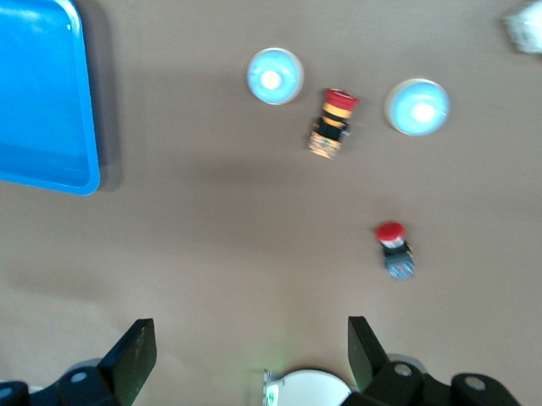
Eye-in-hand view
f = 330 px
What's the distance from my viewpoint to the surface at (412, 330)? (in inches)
About 21.2 in

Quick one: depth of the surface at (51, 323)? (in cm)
About 67.2 cm

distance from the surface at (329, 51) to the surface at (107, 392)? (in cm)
About 38.4 cm

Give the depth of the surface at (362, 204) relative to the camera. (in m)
About 0.453 m

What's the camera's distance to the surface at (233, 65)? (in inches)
About 15.7 in

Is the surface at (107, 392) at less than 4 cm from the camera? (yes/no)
No

